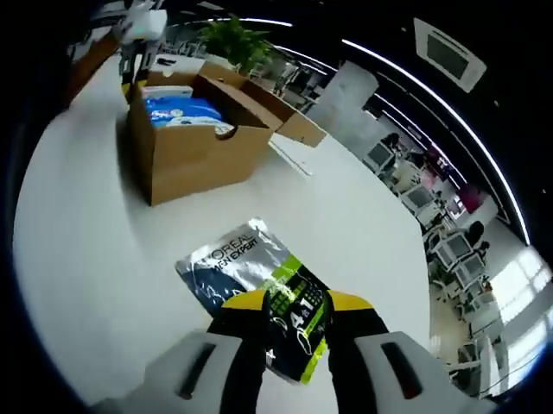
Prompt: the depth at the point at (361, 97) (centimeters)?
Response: 433.5 centimeters

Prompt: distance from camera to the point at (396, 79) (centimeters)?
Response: 311.6 centimeters

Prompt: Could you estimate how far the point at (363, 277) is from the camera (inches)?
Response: 10.5 inches

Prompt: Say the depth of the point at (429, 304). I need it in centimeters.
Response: 31.6 centimeters

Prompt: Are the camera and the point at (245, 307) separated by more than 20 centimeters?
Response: no

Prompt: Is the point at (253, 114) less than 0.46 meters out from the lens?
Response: yes

